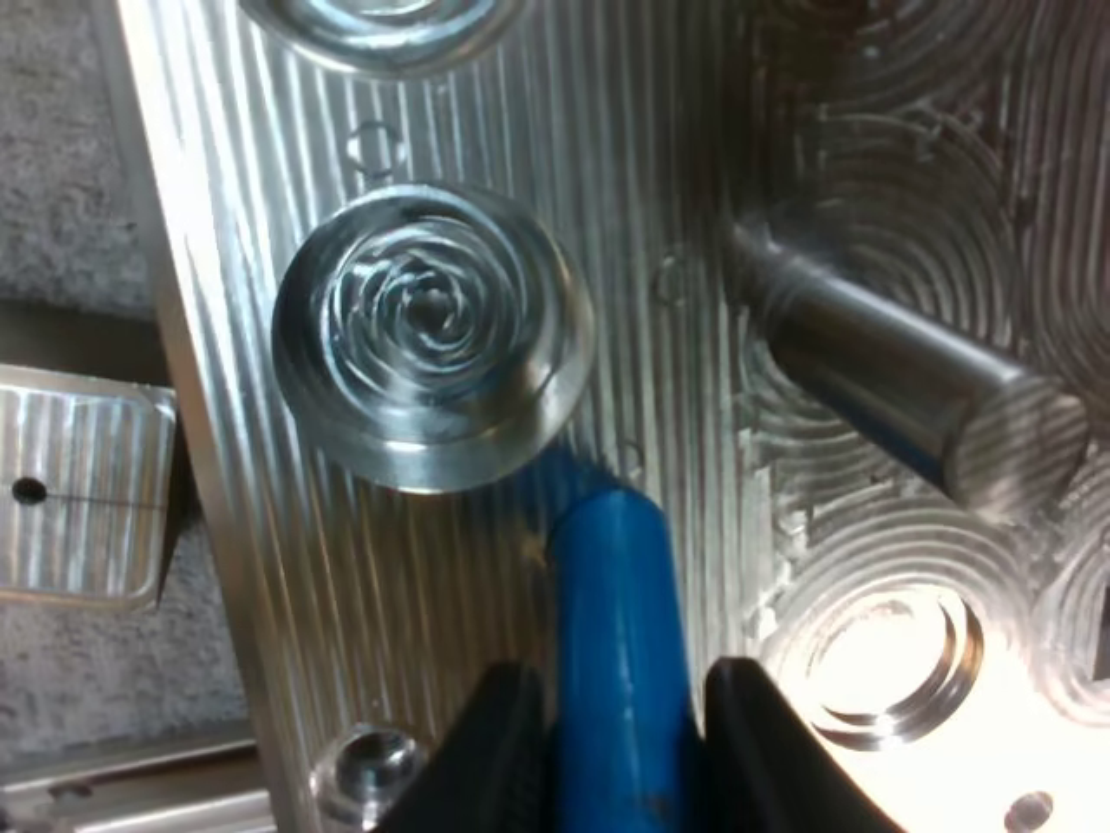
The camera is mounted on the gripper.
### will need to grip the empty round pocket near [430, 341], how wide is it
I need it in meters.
roughly 0.041 m

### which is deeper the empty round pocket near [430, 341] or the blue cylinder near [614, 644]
the empty round pocket

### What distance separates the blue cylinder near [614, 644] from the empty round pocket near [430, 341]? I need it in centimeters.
roughly 5.0 cm

